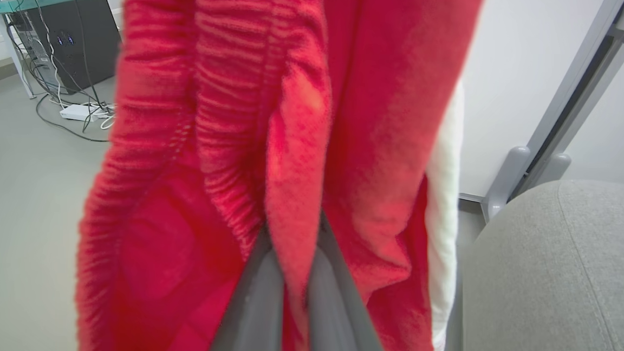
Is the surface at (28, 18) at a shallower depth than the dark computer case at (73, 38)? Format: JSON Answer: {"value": true}
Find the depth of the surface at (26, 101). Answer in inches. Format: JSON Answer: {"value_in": 52.9}
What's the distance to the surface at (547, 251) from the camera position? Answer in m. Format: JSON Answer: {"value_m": 0.295}
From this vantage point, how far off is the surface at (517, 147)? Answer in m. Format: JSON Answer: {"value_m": 0.594}
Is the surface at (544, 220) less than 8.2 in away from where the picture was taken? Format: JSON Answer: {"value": false}
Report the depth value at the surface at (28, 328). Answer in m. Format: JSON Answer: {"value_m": 0.482}
